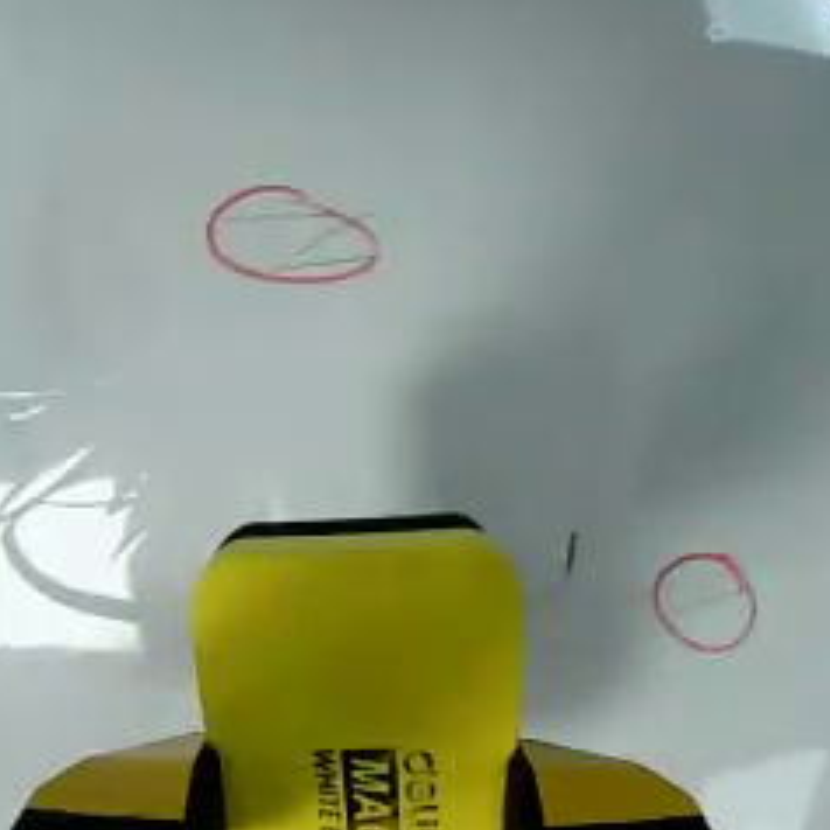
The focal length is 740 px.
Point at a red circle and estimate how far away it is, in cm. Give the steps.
Position in the image: (320, 211)
Opposite edges: (204, 228), (375, 240)
Apparent size = √((375 - 204)² + (240 - 228)²) = 171 px
Physical size ≈ 4.4 cm
Depth = focal length × physical size / apparent size = 740 × 4.4 / 171 = 19.0 cm
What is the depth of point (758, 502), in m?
0.190
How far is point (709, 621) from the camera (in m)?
0.195
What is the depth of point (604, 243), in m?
0.181
